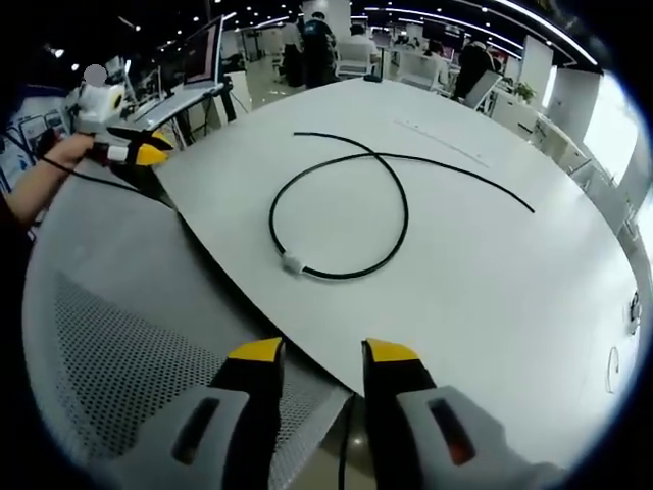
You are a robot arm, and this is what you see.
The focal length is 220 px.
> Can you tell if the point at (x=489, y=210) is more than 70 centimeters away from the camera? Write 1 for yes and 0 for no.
0
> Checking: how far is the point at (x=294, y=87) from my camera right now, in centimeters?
~297.5 centimeters
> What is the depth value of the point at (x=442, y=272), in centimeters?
~26.4 centimeters
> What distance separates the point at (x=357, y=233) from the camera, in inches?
~12.0 inches
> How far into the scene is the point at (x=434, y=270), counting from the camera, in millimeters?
~267 millimeters
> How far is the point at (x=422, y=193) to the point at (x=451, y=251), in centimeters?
~12.4 centimeters
